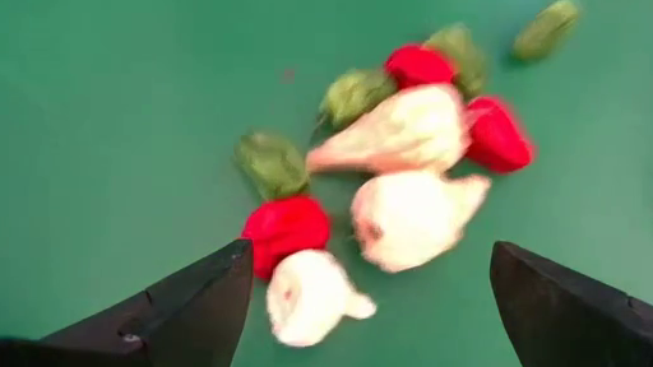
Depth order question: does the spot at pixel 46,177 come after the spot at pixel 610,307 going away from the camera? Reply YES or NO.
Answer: YES
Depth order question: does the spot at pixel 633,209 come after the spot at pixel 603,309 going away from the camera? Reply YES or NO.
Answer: YES
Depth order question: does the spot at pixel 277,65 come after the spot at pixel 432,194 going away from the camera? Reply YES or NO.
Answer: YES
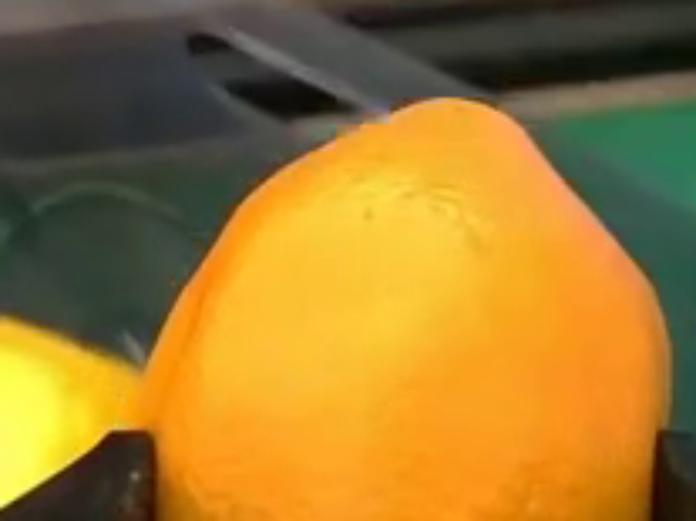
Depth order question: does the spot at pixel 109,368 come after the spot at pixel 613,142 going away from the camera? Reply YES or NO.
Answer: NO
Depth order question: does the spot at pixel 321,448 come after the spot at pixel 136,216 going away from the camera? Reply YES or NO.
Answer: NO
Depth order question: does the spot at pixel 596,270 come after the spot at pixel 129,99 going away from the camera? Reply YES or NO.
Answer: NO
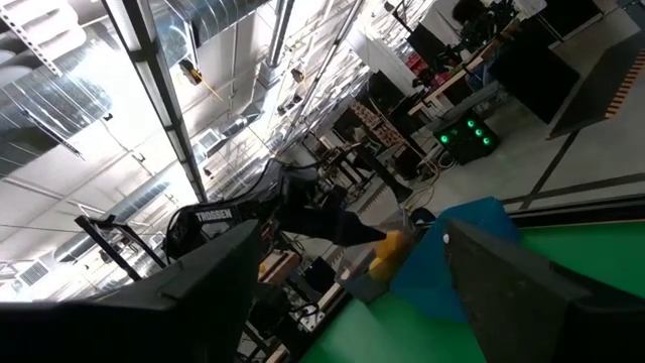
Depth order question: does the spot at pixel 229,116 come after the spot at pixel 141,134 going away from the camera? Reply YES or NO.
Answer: YES
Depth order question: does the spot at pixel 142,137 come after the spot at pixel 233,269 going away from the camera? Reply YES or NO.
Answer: YES
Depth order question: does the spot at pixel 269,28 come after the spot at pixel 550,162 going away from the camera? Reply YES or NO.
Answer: YES
